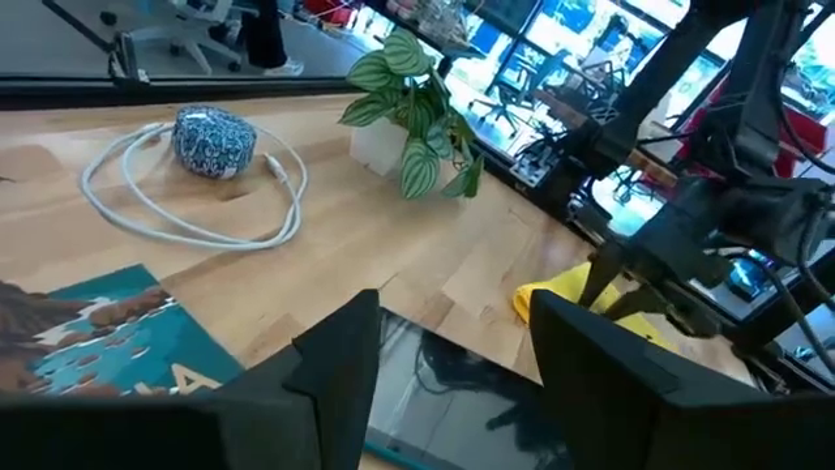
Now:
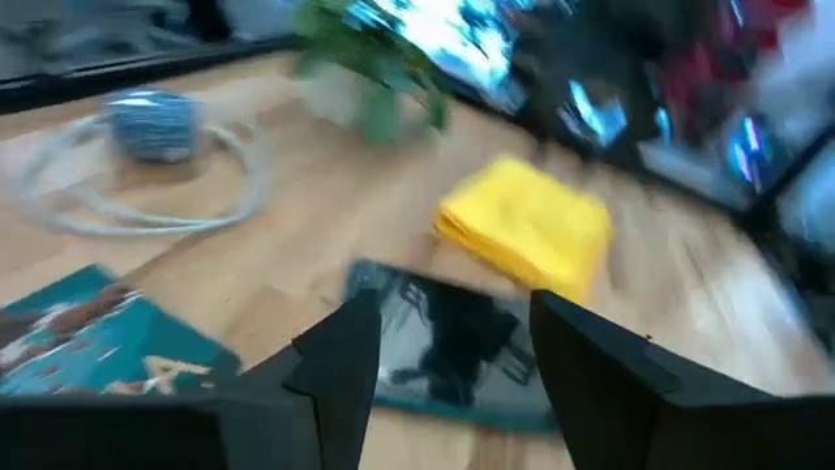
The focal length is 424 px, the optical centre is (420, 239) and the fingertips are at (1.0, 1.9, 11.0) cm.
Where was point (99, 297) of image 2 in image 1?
[141, 296]
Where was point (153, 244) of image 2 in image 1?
[193, 255]
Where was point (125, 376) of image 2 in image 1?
[151, 379]
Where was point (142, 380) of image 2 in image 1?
[165, 386]
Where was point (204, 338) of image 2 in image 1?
[226, 356]
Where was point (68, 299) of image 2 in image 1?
[111, 294]
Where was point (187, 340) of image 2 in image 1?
[211, 354]
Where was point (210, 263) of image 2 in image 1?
[243, 282]
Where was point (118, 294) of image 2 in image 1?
[158, 297]
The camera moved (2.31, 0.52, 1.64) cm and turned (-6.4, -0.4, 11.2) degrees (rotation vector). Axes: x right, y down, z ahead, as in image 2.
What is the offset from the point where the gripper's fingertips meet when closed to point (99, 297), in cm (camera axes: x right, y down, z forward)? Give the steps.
In image 1: (141, 296)
Lens distortion: small
Without the rotation = (141, 296) rotated by (6.4, 0.4, -11.2) degrees = (161, 300)
Disparity in x = 161 - 99 = 62 px
Pixels from centre = 161 - 420 = -259 px
Depth = (focal length × move right - pixels from centre × move ahead) / disparity = (424 × 2.31 - (-259) × 1.64) / 62 = (979.44 - (-424.76)) / 62 = 1404.2 / 62 = 22.6 cm
Right of the camera ≈ -17.4 cm
Down from the camera ≈ 3.1 cm
From the fingertips = (right, down, depth) - fingertips = (-17.4, 3.1, 22.6) - (1.0, 1.9, 11.0) = (-18.4, 1.2, 11.6) cm
Between the fingers? no
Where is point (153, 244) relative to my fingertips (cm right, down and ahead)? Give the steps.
In image 1: (193, 255)
Lens distortion: small
Without the rotation = (193, 255) rotated by (6.4, 0.4, -11.2) degrees = (200, 251)
Disparity in x = 200 - 153 = 47 px
Pixels from centre = 200 - 420 = -220 px
Depth = (focal length × move right - pixels from centre × move ahead) / disparity = (424 × 2.31 - (-220) × 1.64) / 47 = (979.44 - (-360.8)) / 47 = 1340.24 / 47 = 28.5 cm
Right of the camera ≈ -18.2 cm
Down from the camera ≈ 0.4 cm
From the fingertips = (right, down, depth) - fingertips = (-18.2, 0.4, 28.5) - (1.0, 1.9, 11.0) = (-19.2, -1.5, 17.5) cm
Between the fingers? no
